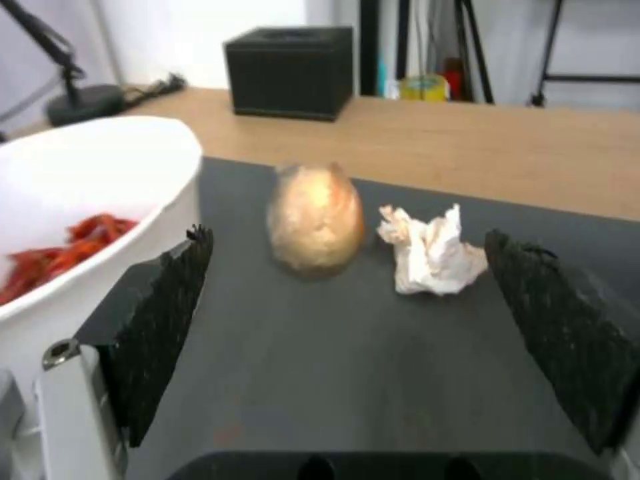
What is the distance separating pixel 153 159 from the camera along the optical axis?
1.051ft

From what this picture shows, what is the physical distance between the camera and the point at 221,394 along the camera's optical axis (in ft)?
0.751

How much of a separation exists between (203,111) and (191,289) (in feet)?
1.984

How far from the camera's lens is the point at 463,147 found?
1.510 feet

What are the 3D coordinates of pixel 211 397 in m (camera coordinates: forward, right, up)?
(0.228, -0.078, -0.083)

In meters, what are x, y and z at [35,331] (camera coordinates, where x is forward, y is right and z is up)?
(0.167, -0.148, -0.036)

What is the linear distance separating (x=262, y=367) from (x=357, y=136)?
0.344 meters

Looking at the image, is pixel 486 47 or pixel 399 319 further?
pixel 486 47

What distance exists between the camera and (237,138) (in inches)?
21.20

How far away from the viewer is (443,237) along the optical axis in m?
0.257

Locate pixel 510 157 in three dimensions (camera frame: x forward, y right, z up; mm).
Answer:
(431, 251, 82)

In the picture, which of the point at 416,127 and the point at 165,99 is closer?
the point at 416,127

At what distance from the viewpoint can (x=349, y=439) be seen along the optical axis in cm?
20.4

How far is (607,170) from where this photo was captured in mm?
397

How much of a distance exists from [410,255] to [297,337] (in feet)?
0.339

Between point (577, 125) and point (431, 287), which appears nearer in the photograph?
point (431, 287)

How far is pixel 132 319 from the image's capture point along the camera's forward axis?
3.09 inches

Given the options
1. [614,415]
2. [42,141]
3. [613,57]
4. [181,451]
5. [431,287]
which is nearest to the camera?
[614,415]

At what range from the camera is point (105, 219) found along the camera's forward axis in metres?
0.319

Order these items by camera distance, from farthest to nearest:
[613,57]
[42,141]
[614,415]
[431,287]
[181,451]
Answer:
[613,57]
[42,141]
[431,287]
[181,451]
[614,415]

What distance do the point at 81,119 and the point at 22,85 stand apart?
0.422 meters

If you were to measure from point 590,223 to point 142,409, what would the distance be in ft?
1.319

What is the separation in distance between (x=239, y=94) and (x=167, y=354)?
0.562 meters
